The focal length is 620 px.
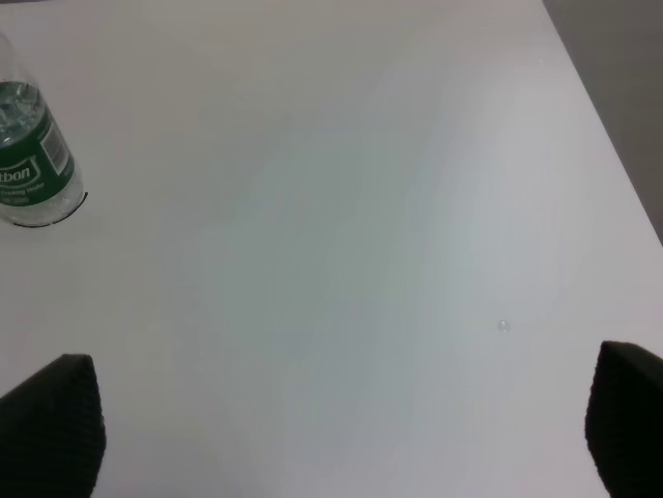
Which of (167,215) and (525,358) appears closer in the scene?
(525,358)

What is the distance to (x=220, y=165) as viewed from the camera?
0.466 metres

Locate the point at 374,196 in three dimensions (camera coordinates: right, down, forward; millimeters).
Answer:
(33, -40, 447)

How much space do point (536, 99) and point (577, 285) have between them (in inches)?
7.18

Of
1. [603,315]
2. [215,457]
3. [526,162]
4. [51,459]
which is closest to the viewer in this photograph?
[51,459]

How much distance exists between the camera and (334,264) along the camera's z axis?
411 millimetres

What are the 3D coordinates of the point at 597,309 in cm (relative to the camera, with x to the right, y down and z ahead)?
(16.6, 3.5, 39.0)

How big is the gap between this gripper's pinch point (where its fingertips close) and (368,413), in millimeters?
238

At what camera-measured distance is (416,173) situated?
46.1cm

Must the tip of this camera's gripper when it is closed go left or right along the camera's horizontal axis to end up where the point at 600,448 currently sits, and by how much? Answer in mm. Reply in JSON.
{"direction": "right", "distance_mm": 46}

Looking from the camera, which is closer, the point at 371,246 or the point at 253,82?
the point at 371,246

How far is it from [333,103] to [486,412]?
276mm

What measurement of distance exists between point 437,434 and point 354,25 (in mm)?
384

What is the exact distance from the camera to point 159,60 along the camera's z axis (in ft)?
1.776

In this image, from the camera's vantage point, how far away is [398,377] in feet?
1.189

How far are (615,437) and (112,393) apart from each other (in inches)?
11.97

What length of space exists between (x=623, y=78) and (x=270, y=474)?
676mm

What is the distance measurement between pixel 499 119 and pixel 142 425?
345 mm

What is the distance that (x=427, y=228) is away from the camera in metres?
0.429

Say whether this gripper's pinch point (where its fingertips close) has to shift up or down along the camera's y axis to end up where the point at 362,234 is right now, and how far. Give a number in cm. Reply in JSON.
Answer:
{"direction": "up", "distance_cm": 4.3}

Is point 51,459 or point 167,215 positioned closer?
point 51,459

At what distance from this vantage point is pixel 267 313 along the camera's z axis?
0.388 metres

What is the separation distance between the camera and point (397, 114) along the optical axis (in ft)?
1.641

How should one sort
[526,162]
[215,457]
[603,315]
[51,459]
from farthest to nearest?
[526,162] > [603,315] > [215,457] > [51,459]

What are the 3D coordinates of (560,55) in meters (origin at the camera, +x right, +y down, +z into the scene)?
(0.200, -0.170, 0.544)

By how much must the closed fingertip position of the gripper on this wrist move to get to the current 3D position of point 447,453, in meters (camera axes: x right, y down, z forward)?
(0.058, 0.077, 0.216)

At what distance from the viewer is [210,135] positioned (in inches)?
19.12
